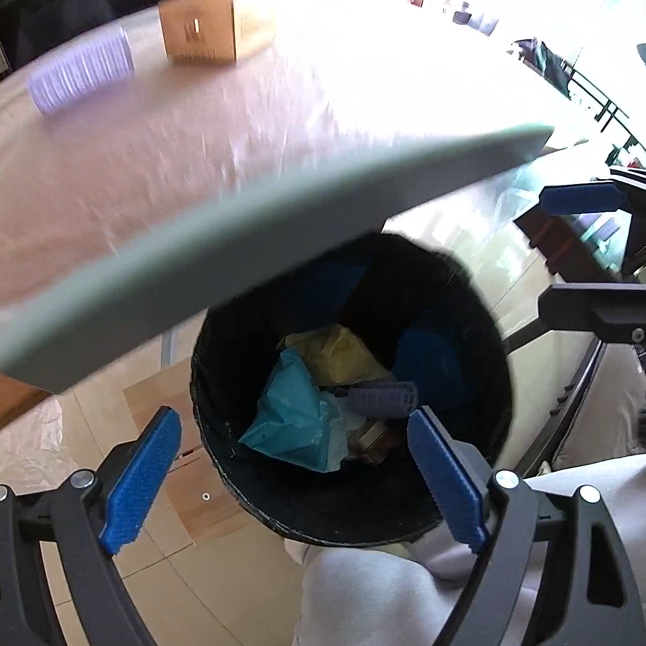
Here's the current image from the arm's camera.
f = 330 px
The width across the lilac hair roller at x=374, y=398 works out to 38 mm.
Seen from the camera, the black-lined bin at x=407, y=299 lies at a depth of 275 mm.
